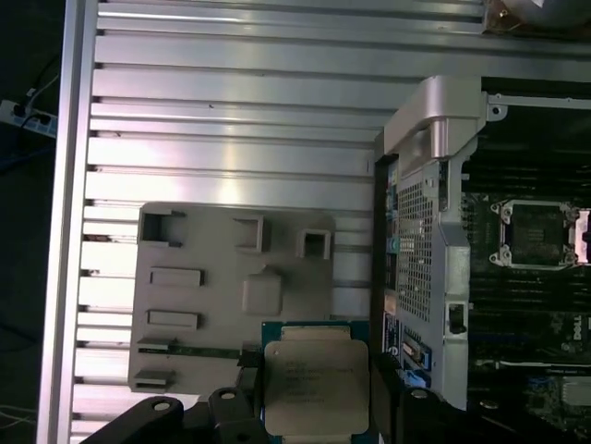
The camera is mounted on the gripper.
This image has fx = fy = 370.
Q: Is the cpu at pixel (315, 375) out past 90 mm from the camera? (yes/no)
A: Yes.
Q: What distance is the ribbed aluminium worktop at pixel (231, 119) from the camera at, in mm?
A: ~419 mm.
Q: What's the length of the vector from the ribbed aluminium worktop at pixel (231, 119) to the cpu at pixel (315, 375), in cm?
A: ~34 cm.
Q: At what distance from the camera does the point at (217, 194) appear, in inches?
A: ~16 in.
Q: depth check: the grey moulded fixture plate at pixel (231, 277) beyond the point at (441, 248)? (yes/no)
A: Yes.
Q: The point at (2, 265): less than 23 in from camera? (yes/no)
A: No.
